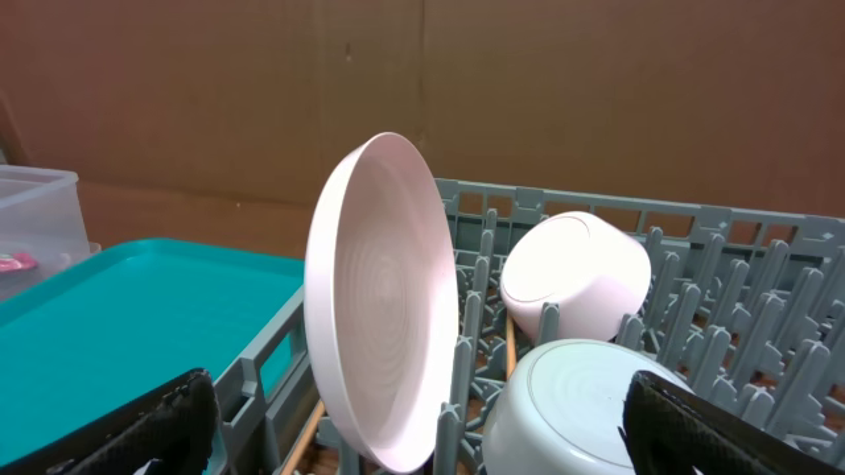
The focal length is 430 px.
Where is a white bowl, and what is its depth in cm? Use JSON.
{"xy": [576, 264], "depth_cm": 30.5}
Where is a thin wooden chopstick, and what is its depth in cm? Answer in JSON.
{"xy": [300, 443], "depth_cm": 27.4}
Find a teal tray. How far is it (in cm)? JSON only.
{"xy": [153, 312], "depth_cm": 42.0}
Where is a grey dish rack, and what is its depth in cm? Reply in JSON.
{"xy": [737, 323], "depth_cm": 38.3}
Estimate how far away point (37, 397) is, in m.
0.320
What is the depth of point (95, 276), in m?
0.475
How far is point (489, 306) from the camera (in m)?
0.419
